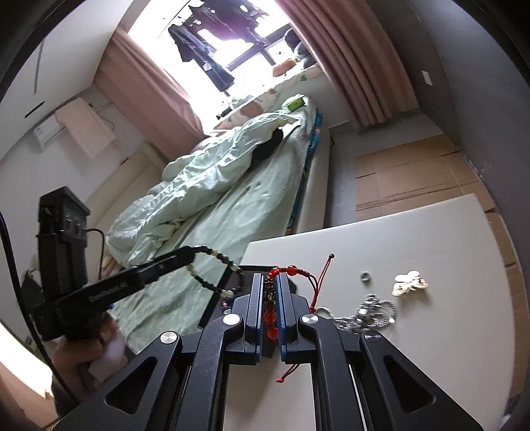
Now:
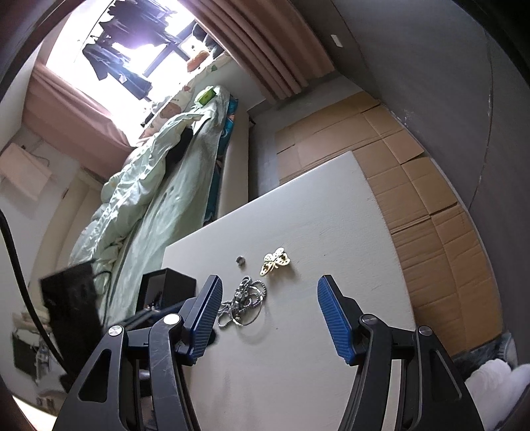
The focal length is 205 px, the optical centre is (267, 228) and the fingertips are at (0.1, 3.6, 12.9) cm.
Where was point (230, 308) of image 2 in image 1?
[348, 325]
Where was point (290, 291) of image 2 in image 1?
[423, 316]
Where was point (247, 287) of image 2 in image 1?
[374, 305]
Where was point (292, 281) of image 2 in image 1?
[426, 306]
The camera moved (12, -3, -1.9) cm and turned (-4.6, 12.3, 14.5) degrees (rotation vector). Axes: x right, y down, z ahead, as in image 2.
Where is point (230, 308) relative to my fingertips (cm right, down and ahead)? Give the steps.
Same point in image 1: (348, 325)
Lens distortion: too large to triangulate
Estimated depth ≈ 25.1 cm
Right of the camera ≈ -4.8 cm
Down from the camera ≈ 10.5 cm
Offset = (right, down, depth) - fingertips = (-4.8, 10.5, 25.1) - (0.1, 3.6, 12.9) = (-4.9, 6.9, 12.2) cm
Between the fingers? no
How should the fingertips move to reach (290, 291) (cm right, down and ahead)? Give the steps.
Same point in image 1: (423, 316)
Lens distortion: too large to triangulate
Estimated depth ≈ 21.6 cm
Right of the camera ≈ 2.5 cm
Down from the camera ≈ 7.0 cm
Offset = (right, down, depth) - fingertips = (2.5, 7.0, 21.6) - (0.1, 3.6, 12.9) = (2.4, 3.4, 8.7) cm
Between the fingers? no
